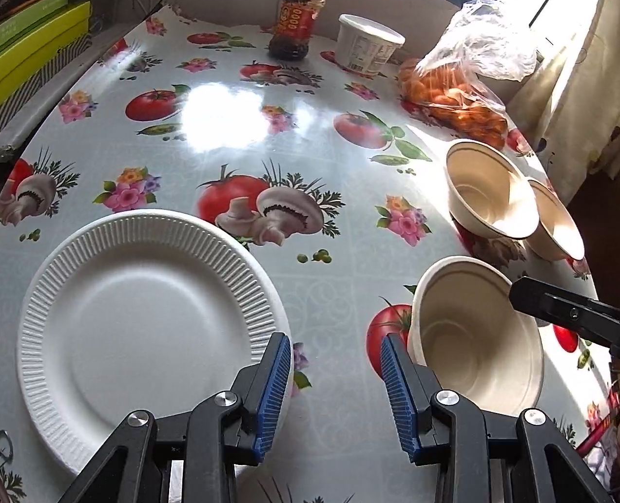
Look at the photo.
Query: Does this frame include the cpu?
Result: No
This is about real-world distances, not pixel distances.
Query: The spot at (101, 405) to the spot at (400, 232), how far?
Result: About 26.5 cm
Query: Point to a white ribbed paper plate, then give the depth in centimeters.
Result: (140, 324), 15.7 cm
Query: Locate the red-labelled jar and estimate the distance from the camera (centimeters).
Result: (299, 19), 34.9 cm
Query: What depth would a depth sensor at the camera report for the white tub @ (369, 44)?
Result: About 39.0 cm
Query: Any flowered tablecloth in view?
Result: Yes
